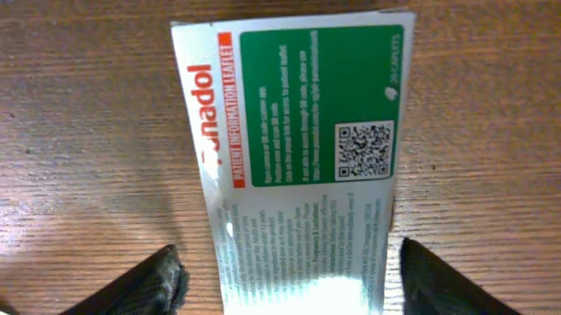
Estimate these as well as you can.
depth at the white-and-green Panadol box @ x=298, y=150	66 mm
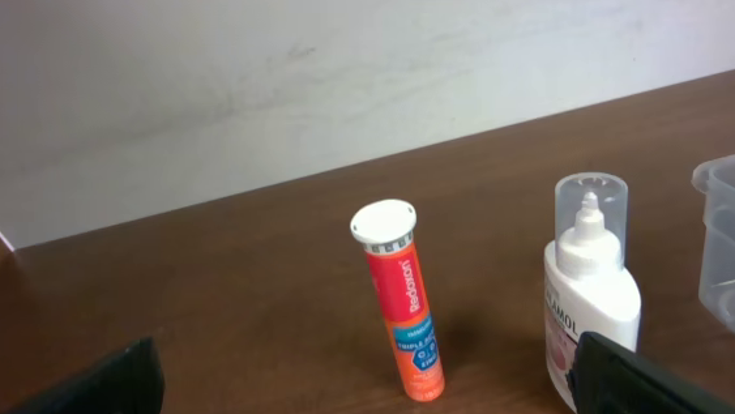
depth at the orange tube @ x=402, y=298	230 mm
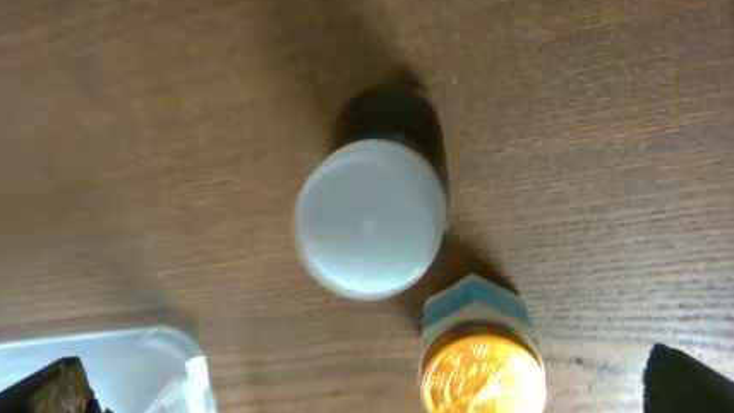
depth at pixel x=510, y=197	218 mm
